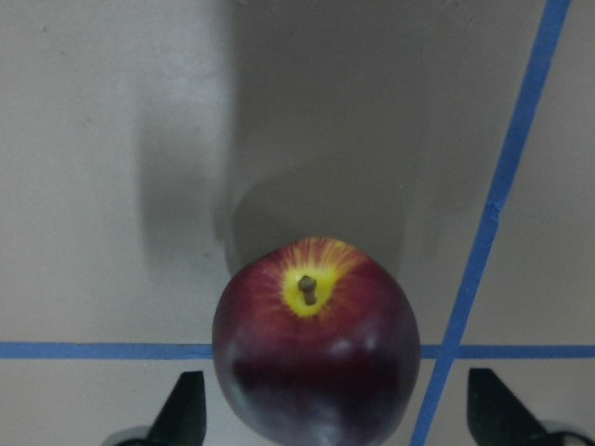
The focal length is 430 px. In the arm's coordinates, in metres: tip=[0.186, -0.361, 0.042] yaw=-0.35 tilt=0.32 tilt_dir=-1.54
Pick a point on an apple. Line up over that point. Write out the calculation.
Apple: pixel (317, 336)
Spot straight below the gripper: (333, 379)
Gap right in the picture ~ -0.008 m
Gap up in the picture ~ 0.028 m
Picture right, in the arm's axes = (cos(yaw), sin(yaw)) = (cos(-0.35), sin(-0.35)) = (0.939, -0.343)
Picture up, in the arm's axes = (-sin(yaw), cos(yaw)) = (0.343, 0.939)
Move = gap right * picture right + gap up * picture up = -0.008 * (0.939, -0.343) + 0.028 * (0.343, 0.939) = (0.002, 0.029) m
New position = tip + move = (0.186, -0.361) + (0.002, 0.029) = (0.188, -0.332) m
Distance to move = sqrt(0.002**2 + 0.029**2) = 0.029 m
Lined up before the move (within 0.02 m)? 0.029 >= 0.02, so no
